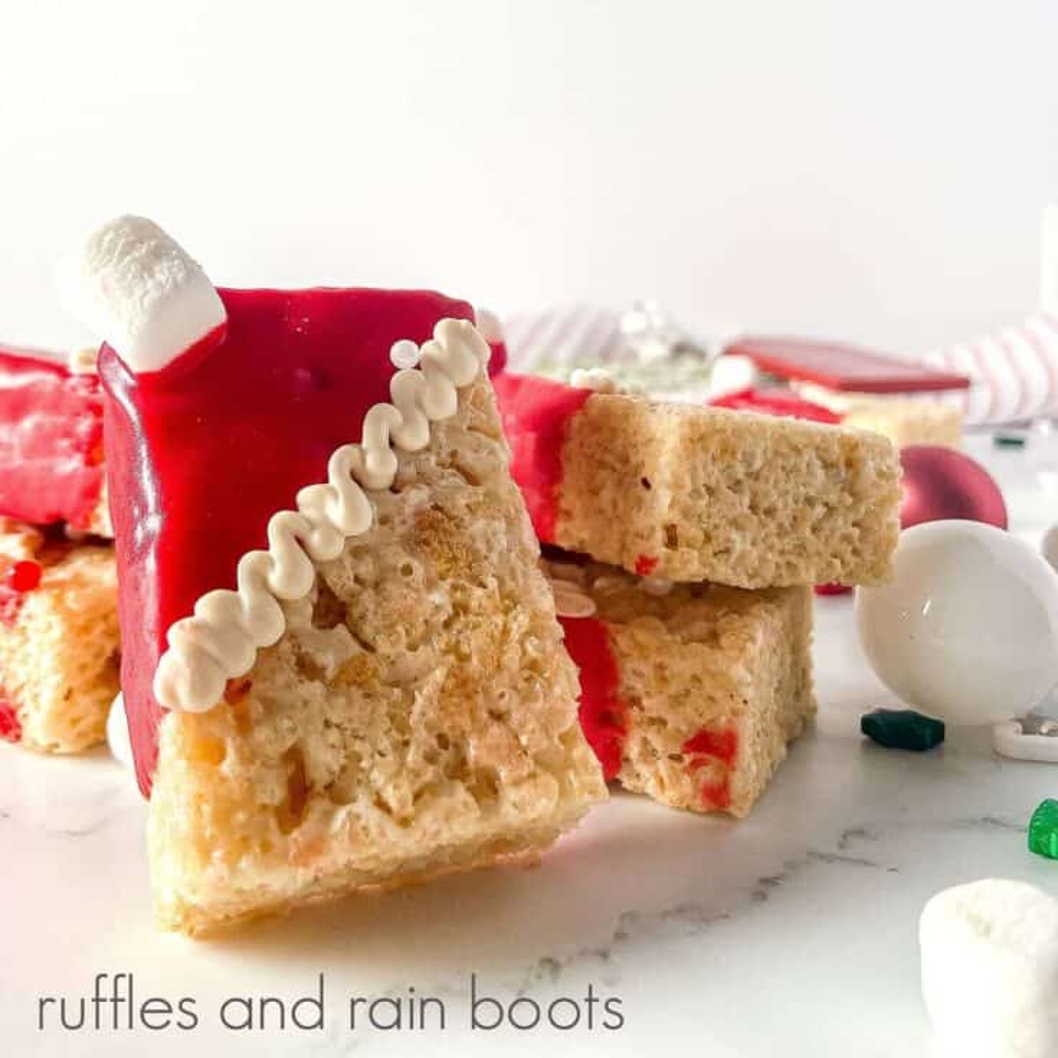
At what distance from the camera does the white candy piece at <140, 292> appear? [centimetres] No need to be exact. Estimated at 29cm.
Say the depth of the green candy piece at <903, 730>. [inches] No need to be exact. Around 14in.
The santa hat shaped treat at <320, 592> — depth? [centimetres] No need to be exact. Looks like 29cm.
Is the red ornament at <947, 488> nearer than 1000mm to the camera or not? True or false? true
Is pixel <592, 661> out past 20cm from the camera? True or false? true
